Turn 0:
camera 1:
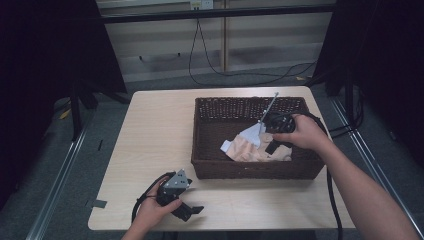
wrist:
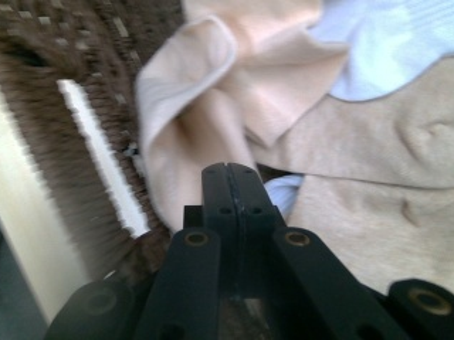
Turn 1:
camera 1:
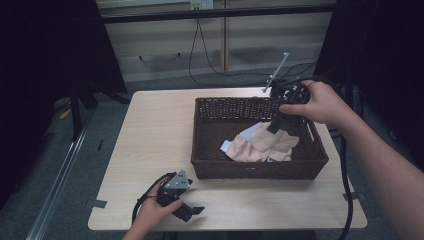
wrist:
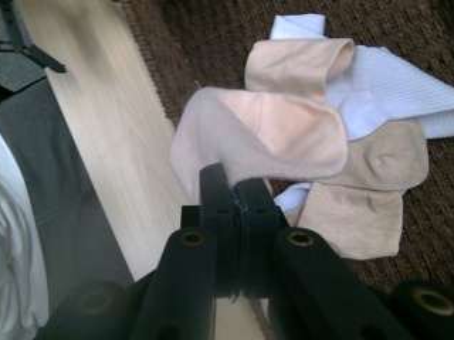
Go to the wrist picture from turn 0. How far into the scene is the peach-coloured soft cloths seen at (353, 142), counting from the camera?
That's 6.4 inches.
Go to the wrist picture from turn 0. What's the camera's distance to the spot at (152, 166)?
Roughly 5.2 inches from the viewpoint.
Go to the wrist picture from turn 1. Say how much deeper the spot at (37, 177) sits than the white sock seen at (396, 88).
5.8 inches behind.
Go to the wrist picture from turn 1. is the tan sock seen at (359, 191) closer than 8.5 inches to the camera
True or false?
False.
